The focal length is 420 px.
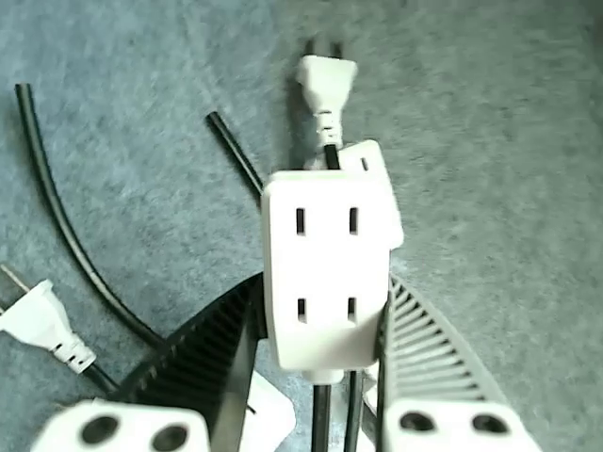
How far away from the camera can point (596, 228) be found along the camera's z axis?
219 mm

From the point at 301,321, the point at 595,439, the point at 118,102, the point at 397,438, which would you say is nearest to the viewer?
the point at 397,438

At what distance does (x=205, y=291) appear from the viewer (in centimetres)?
19.1

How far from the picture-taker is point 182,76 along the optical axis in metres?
0.180

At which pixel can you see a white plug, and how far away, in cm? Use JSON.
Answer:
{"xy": [327, 84], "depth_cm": 17.5}

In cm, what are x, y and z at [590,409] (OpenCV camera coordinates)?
(15.6, 9.9, 22.9)

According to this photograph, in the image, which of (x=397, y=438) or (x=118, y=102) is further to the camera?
(x=118, y=102)

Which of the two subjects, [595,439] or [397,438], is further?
[595,439]

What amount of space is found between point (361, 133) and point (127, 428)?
0.509 ft

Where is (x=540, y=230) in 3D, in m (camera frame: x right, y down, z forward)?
(0.120, 0.002, 0.214)

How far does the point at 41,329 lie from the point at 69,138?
7.8cm

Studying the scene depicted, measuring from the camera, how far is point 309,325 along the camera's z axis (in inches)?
4.40

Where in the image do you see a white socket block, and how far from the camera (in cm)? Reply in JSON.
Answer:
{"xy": [325, 188], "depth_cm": 10.2}

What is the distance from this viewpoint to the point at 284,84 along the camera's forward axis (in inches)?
7.36

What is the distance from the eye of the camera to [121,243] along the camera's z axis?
18.3 cm

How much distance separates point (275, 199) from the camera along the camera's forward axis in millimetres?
102

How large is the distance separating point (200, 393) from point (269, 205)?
44 mm

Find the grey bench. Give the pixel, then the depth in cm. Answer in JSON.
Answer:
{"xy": [509, 141], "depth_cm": 20.6}

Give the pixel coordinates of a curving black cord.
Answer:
[66,236]

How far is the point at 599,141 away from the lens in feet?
0.703

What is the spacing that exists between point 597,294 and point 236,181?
0.196 metres
